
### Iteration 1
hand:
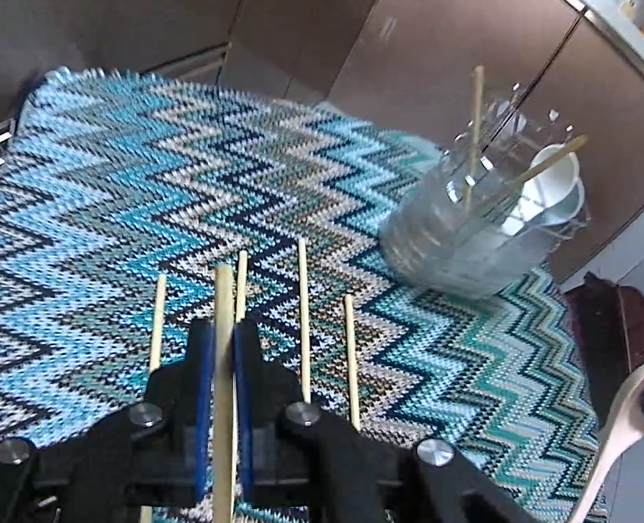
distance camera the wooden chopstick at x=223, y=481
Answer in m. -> approx. 0.115 metres
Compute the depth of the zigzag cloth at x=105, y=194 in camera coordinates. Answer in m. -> approx. 0.277 metres
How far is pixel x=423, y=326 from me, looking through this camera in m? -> approx. 0.346 metres

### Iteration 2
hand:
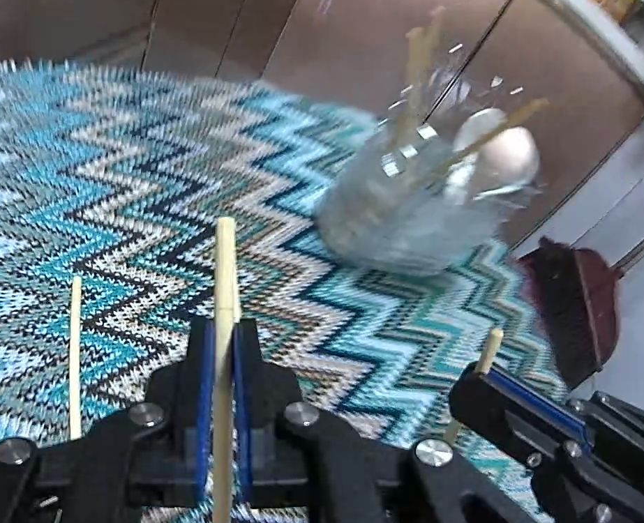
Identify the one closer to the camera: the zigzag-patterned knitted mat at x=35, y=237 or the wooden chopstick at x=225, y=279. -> the wooden chopstick

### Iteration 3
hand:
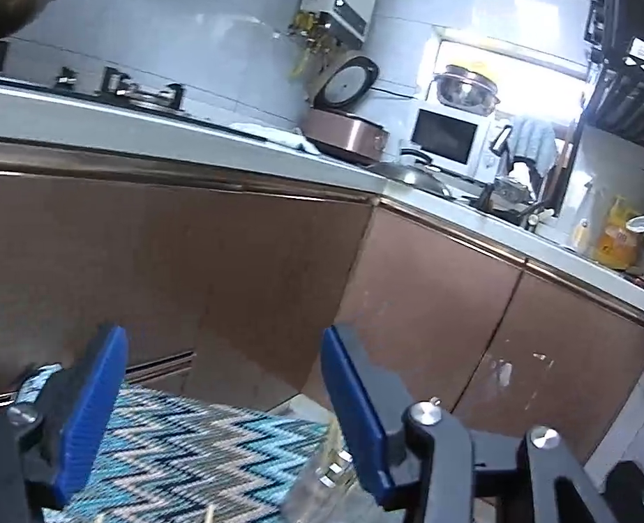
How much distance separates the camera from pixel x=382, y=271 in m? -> approx. 1.185 metres

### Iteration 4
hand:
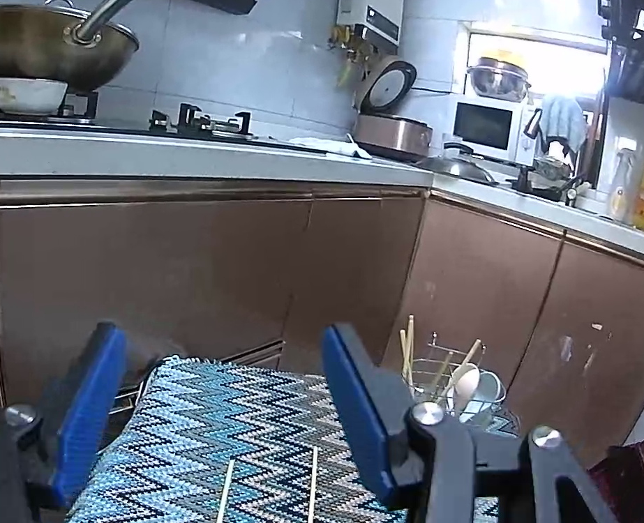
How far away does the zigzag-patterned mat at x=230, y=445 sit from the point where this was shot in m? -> approx. 0.496 metres
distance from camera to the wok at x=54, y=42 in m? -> approx. 0.461 metres
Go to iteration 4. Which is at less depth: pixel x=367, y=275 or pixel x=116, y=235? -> pixel x=116, y=235
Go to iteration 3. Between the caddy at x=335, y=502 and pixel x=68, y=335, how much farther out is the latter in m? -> approx. 0.105 metres
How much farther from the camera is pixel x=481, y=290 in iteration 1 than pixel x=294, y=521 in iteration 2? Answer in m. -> 0.158 metres
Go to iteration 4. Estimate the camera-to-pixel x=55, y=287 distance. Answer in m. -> approx. 0.443 metres
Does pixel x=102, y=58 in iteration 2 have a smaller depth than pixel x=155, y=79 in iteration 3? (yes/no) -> yes
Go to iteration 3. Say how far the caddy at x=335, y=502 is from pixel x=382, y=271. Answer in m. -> approx. 0.855 metres
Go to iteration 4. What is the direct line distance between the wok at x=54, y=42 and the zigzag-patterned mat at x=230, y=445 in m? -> approx. 0.606 metres
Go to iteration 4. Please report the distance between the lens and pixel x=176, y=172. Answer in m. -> approx. 0.526 metres
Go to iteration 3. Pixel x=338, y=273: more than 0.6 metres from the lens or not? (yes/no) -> yes
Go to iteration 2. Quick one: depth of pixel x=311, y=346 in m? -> approx. 0.285 metres
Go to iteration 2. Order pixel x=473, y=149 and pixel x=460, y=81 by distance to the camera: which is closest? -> pixel x=473, y=149
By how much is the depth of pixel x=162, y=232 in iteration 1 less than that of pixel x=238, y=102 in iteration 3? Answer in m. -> 1.063 metres
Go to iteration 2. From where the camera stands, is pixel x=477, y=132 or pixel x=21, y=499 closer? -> pixel x=21, y=499
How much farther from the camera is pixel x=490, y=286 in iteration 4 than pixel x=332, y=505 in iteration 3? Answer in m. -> 0.829 metres
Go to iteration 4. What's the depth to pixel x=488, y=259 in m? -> approx. 1.196 metres
